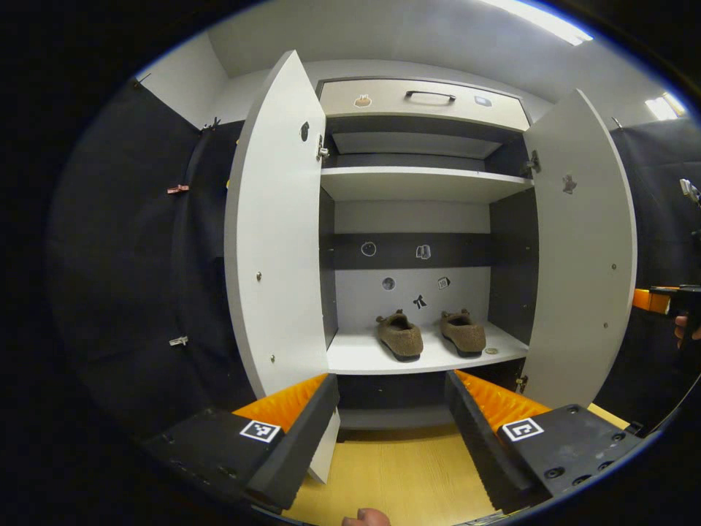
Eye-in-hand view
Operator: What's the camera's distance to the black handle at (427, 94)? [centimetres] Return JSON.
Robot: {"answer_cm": 39.3}
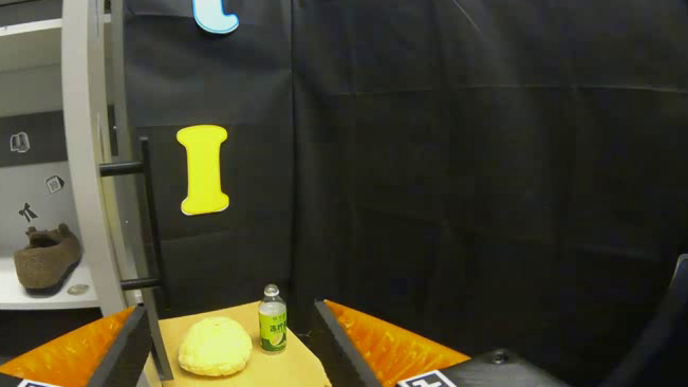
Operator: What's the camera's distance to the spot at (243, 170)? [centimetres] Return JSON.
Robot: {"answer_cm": 118.4}
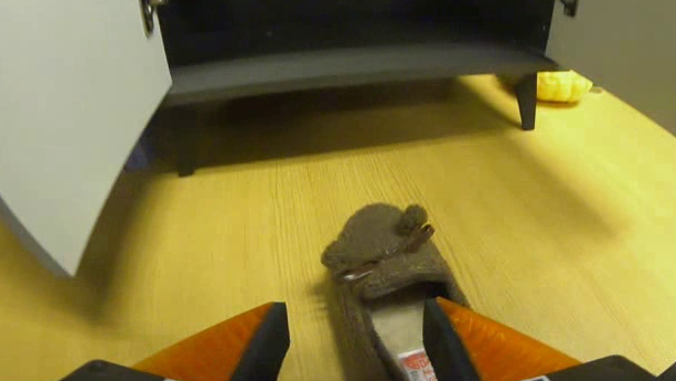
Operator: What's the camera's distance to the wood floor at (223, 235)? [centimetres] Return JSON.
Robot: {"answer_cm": 33.4}
